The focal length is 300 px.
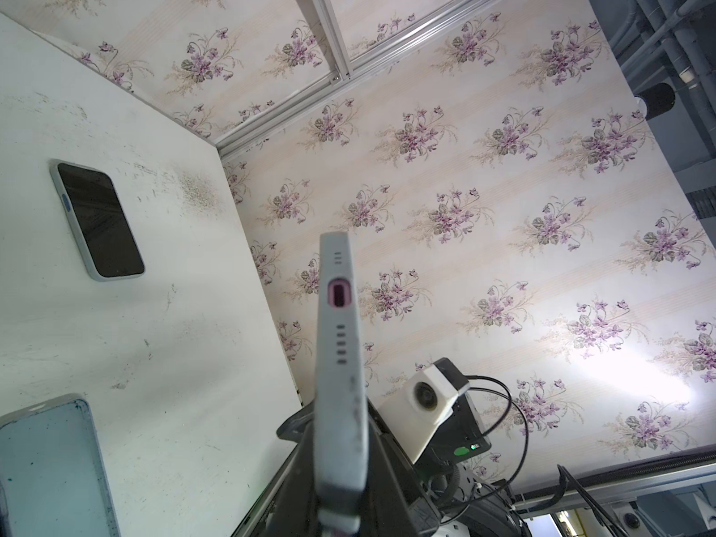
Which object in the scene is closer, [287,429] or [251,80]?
[287,429]

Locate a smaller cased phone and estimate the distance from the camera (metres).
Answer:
(99,220), 0.375 metres

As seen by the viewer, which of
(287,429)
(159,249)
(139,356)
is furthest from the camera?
(159,249)

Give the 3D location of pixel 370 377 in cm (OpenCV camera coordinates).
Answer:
(2.9, 26.5, 79.0)

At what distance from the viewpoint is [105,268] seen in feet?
1.178

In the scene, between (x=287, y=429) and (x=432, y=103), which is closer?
(x=287, y=429)

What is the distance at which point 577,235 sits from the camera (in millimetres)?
712

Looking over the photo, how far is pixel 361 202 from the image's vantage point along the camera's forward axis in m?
0.794

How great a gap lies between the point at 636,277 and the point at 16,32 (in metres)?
1.138

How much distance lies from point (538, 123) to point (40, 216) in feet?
2.999

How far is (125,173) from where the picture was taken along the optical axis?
45.3 centimetres

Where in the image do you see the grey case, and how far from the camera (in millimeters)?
(338,372), 71 millimeters

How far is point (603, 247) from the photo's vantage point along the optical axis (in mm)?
702

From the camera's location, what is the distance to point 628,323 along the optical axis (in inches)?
27.18

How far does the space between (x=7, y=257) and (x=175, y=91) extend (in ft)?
1.601

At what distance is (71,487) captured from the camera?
10.52 inches

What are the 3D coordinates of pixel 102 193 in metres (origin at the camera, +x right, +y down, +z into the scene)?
(-0.350, -0.095, 0.392)

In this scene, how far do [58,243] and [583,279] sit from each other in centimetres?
93.2

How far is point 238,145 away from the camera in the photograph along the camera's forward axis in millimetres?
831
